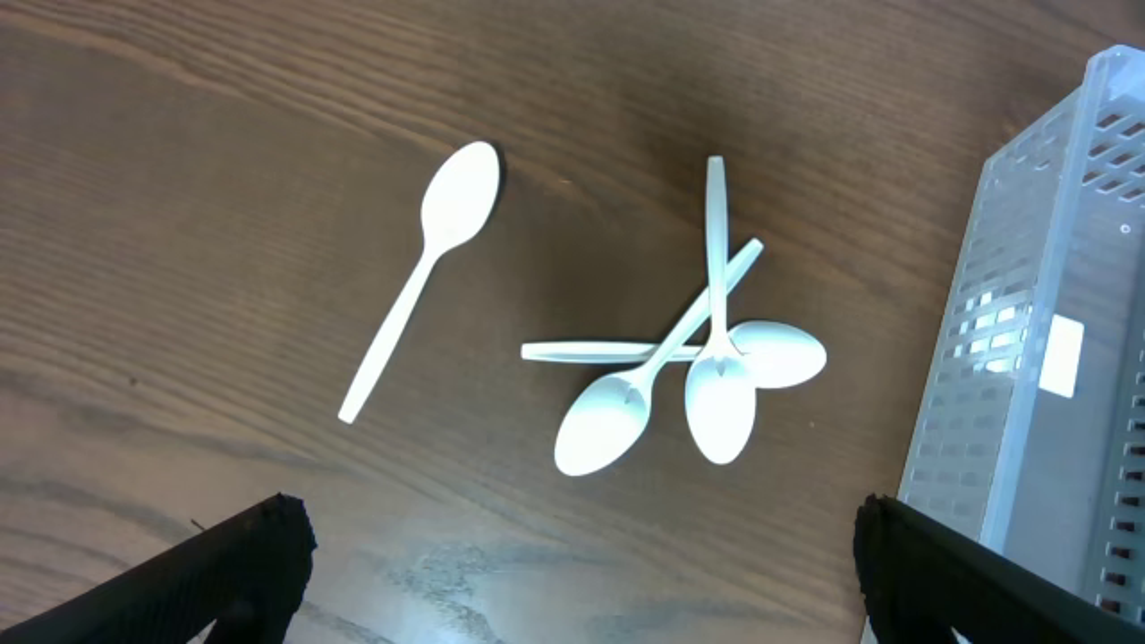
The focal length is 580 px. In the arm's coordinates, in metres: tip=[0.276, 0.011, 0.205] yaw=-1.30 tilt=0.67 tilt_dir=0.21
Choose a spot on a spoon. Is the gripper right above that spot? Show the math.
Spoon: pixel (458, 197)
Going straight down, the gripper lands at: (552, 473)
Gap right in the picture: about -0.055 m
Gap up in the picture: about 0.148 m
Picture right, in the arm's axes = (cos(yaw), sin(yaw)) = (cos(-1.30), sin(-1.30)) = (0.267, -0.964)
Picture up, in the arm's axes = (-sin(yaw), cos(yaw)) = (0.964, 0.267)
Move = gap right * picture right + gap up * picture up = -0.055 * (0.267, -0.964) + 0.148 * (0.964, 0.267) = (0.128, 0.093) m
Target = tip + move = (0.276, 0.011) + (0.128, 0.093) = (0.404, 0.104) m
Length of the move = sqrt(0.128^2 + 0.093^2) = 0.158 m
Lined up (within 0.02 m)? 0.158 >= 0.02, so no
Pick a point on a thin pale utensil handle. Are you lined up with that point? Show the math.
Thin pale utensil handle: pixel (745, 258)
Going straight down, the gripper lands at: (552, 473)
Gap right in the picture: about 0.107 m
Gap up in the picture: about 0.120 m
Picture right, in the arm's axes = (cos(yaw), sin(yaw)) = (cos(-1.30), sin(-1.30)) = (0.267, -0.964)
Picture up, in the arm's axes = (-sin(yaw), cos(yaw)) = (0.964, 0.267)
Move = gap right * picture right + gap up * picture up = 0.107 * (0.267, -0.964) + 0.120 * (0.964, 0.267) = (0.144, -0.071) m
Target = tip + move = (0.276, 0.011) + (0.144, -0.071) = (0.420, -0.060) m
Length of the move = sqrt(0.144^2 + (-0.071)^2) = 0.161 m
Lined up (within 0.02 m)? 0.161 >= 0.02, so no
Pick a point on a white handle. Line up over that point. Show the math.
White handle: pixel (380, 351)
Going straight down, the gripper lands at: (552, 473)
Gap right in the picture: about -0.095 m
Gap up in the picture: about 0.063 m
Picture right, in the arm's axes = (cos(yaw), sin(yaw)) = (cos(-1.30), sin(-1.30)) = (0.267, -0.964)
Picture up, in the arm's axes = (-sin(yaw), cos(yaw)) = (0.964, 0.267)
Move = gap right * picture right + gap up * picture up = -0.095 * (0.267, -0.964) + 0.063 * (0.964, 0.267) = (0.035, 0.108) m
Target = tip + move = (0.276, 0.011) + (0.035, 0.108) = (0.311, 0.119) m
Length of the move = sqrt(0.035^2 + 0.108^2) = 0.114 m
Lined up before the move (within 0.02 m)? 0.114 >= 0.02, so no
